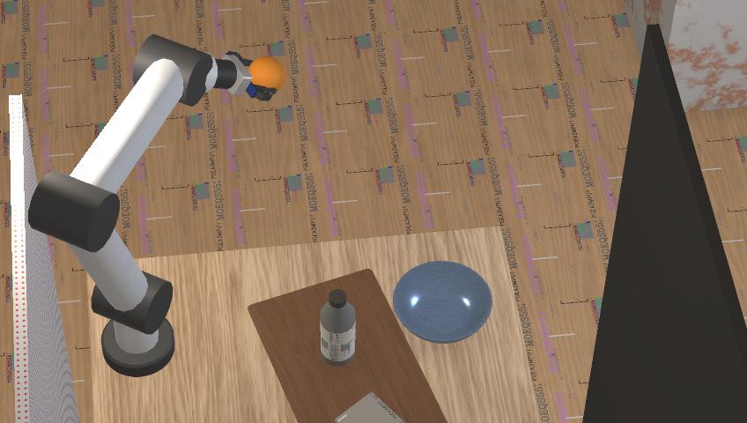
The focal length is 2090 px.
Checking the point at (80, 284) against the bottle seen at (337, 330), the farther from the camera turns out to be the point at (80, 284).
Between the bottle seen at (337, 330) and the bowl seen at (442, 301), the distance is twenty-five centimetres.
In camera coordinates, the bowl seen at (442, 301) has a depth of three hundred sixty-five centimetres.
The camera sees the point at (458, 337) at a depth of three hundred fifty-four centimetres.
Along the camera's viewing axis, the point at (471, 310) is three hundred sixty-three centimetres out.
